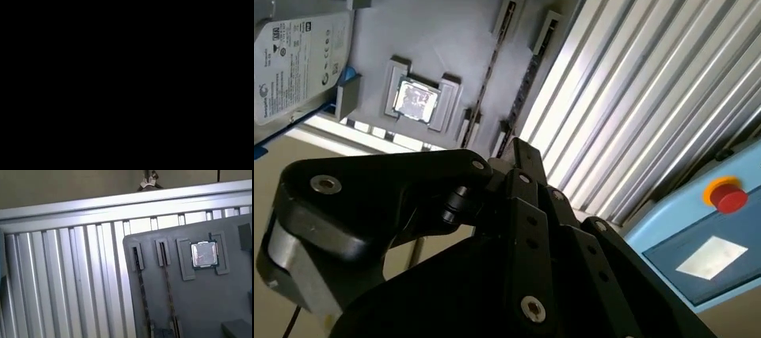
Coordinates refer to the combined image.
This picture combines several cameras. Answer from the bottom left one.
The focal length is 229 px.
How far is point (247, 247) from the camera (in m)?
0.297
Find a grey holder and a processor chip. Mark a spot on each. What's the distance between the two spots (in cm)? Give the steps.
Grey holder: pixel (202, 303), depth ~ 31.9 cm
Processor chip: pixel (203, 253), depth ~ 30.3 cm
Difference in the image plane ~ 6.9 cm
Depth difference = 31.9 - 30.3 = 1.6 cm
Distance = sqrt(difference in the image plane**2 + depth difference**2) = sqrt(6.9**2 + 1.6**2) = 7.1 cm
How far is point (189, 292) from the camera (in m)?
0.319
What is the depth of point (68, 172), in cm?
106.7
